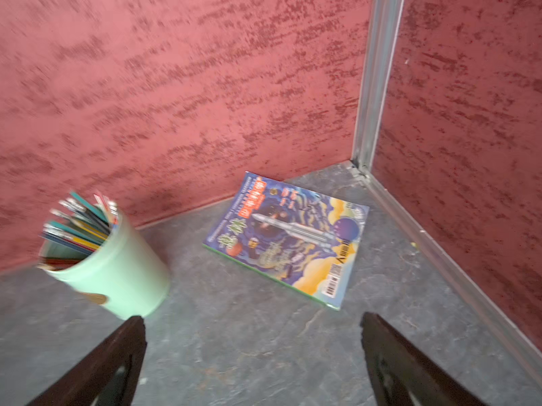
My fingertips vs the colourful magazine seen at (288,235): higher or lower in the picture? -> lower
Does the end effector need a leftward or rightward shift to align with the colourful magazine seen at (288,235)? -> right
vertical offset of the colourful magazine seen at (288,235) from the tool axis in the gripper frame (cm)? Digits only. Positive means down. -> 15.3
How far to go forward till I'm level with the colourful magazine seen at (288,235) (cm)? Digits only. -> 28.1
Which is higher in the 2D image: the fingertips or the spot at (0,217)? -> the spot at (0,217)
